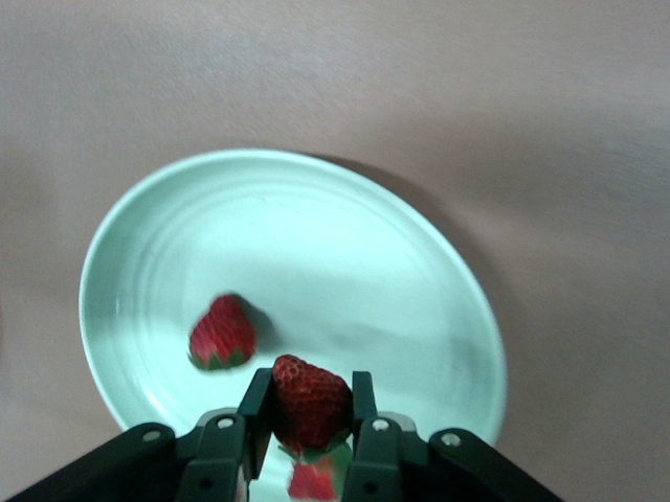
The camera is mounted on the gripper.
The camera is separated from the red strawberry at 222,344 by 18 centimeters.
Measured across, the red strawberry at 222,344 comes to 3 centimeters.
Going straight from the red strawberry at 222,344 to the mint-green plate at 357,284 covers 7 centimeters.
